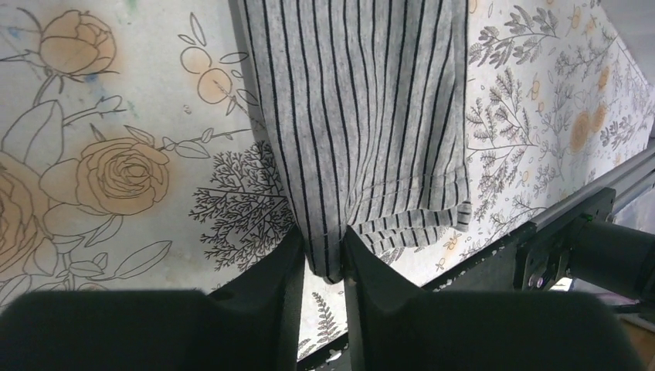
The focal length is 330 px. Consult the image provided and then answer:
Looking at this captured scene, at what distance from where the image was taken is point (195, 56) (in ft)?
0.364

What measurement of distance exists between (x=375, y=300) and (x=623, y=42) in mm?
400

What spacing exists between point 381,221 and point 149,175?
10.9 cm

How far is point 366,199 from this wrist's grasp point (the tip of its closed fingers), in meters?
0.028

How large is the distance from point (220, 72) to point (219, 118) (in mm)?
16

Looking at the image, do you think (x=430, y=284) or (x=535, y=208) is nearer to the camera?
(x=430, y=284)

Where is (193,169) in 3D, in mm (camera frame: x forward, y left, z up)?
(120, 49, 7)

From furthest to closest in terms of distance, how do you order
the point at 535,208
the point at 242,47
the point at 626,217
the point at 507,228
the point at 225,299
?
the point at 626,217 > the point at 535,208 > the point at 507,228 > the point at 242,47 > the point at 225,299

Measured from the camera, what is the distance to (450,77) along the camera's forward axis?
0.164 metres

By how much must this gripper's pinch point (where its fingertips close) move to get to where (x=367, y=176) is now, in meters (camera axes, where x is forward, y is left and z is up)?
(0.009, -0.020, 0.025)

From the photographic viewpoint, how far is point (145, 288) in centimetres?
12.0

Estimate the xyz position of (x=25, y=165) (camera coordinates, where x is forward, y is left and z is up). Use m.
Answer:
(0.093, 0.086, 0.007)

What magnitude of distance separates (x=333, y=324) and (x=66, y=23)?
0.547 ft

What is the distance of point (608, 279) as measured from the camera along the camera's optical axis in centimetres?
29.4

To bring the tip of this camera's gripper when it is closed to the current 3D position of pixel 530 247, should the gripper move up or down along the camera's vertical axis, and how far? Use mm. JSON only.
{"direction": "down", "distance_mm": 31}

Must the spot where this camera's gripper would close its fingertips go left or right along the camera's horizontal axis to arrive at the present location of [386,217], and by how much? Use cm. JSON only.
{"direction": "right", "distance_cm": 3.2}

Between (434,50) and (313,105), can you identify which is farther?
(434,50)

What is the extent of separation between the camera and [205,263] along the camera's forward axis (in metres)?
0.131

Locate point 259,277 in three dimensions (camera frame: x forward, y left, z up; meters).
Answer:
(0.088, 0.018, -0.023)

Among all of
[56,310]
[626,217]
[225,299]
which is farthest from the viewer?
[626,217]

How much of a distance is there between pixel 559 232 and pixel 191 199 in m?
0.329

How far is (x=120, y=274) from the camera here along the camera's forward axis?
114 millimetres

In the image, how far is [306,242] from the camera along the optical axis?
0.139m

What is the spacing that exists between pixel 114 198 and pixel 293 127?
2.61 inches

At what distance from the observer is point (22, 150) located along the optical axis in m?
0.092

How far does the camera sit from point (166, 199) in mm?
117

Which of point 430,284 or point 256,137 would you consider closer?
point 256,137
